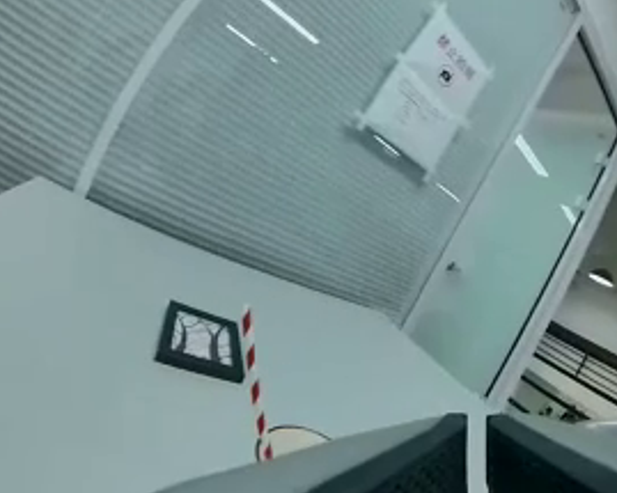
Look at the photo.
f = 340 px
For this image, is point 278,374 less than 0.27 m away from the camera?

no

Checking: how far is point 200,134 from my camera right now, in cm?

Roughly 90.5 cm from the viewpoint.

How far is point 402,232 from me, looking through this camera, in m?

About 1.189 m from the camera.

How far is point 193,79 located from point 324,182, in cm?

About 43.8 cm apart.

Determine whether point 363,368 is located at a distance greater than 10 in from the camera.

yes

